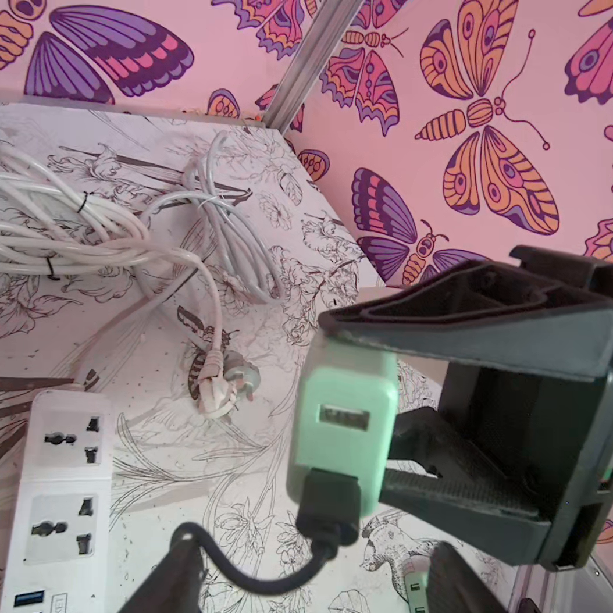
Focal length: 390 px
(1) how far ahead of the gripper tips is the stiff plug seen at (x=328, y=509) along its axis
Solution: Around 0.6 centimetres forward.
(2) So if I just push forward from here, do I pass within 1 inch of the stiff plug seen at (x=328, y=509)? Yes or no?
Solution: yes
